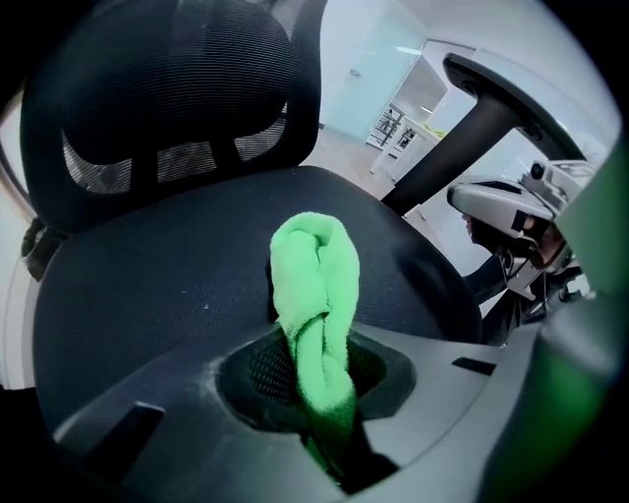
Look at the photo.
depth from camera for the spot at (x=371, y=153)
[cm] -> About 221.2 centimetres.
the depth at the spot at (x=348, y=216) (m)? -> About 0.185 metres.
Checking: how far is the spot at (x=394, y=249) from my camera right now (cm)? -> About 17.0 centimetres.
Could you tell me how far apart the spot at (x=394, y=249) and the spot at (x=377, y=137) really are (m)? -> About 3.524 metres.
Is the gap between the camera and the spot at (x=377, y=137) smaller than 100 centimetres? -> No.
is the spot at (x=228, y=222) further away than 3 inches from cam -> Yes.
